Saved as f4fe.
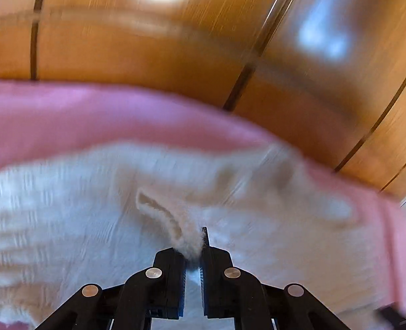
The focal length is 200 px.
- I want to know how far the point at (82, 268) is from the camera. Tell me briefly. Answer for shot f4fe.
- Around 12 cm.
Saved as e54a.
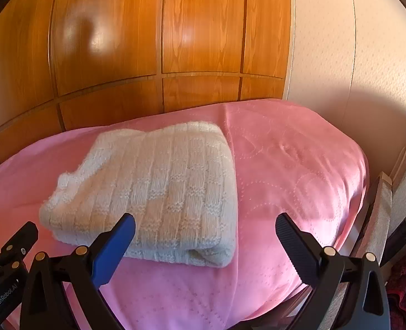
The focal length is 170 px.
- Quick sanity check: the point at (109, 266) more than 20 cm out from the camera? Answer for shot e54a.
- No
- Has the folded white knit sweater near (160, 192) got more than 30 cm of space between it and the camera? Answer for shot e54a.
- No
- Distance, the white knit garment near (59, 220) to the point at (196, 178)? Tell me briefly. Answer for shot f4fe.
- ~14 cm
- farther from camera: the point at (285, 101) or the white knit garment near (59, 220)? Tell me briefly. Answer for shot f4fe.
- The point at (285, 101) is the more distant one.
